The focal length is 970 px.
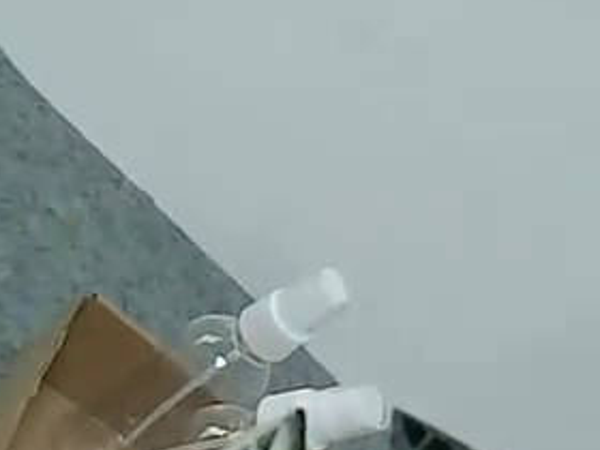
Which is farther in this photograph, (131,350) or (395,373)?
(395,373)

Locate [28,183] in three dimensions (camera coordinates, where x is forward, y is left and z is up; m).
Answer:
(0.491, 0.128, 0.019)

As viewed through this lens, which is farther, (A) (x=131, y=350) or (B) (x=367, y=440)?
(B) (x=367, y=440)

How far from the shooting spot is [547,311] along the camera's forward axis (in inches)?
21.54

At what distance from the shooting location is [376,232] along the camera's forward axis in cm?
54.6

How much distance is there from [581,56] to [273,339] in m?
0.23

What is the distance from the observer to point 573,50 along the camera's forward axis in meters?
0.48

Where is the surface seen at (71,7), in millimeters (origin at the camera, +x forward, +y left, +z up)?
(519, 112, 107)

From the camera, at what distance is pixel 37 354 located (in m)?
0.38

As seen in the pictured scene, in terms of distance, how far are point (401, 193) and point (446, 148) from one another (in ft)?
0.12

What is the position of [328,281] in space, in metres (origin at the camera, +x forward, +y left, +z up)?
(0.358, -0.010, -0.021)

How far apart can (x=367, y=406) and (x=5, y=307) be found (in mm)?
187

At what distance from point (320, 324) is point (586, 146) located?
0.714 feet

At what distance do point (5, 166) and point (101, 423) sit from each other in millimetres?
140

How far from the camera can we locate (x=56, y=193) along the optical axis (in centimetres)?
50.2

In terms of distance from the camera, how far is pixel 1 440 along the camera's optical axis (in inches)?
12.84

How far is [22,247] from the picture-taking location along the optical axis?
18.07 inches

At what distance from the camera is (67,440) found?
1.322 feet

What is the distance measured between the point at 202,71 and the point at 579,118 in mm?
196

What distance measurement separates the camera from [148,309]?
50.0cm
